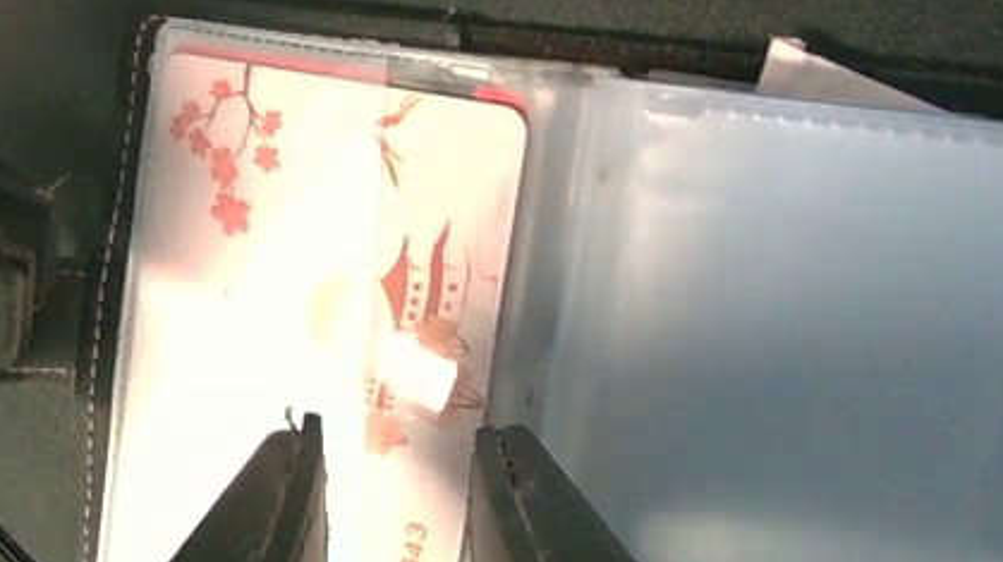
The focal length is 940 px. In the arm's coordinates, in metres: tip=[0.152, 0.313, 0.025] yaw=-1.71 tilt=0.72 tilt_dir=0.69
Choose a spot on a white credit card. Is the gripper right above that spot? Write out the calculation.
White credit card: pixel (319, 254)
Spot straight below the gripper: (453, 447)
Error right in the picture ≈ -0.019 m
Error up in the picture ≈ 0.021 m
Picture right, in the arm's axes = (cos(yaw), sin(yaw)) = (cos(-1.71), sin(-1.71)) = (-0.139, -0.990)
Picture up, in the arm's axes = (-sin(yaw), cos(yaw)) = (0.990, -0.139)
Move = error right × picture right + error up × picture up = -0.019 × (-0.139, -0.990) + 0.021 × (0.990, -0.139) = (0.023, 0.016) m
New position = tip + move = (0.152, 0.313) + (0.023, 0.016) = (0.175, 0.329) m
Distance to move = √(0.023² + 0.016²) = 0.028 m
Lined up (within 0.02 m)? 0.028 ≥ 0.02, so no
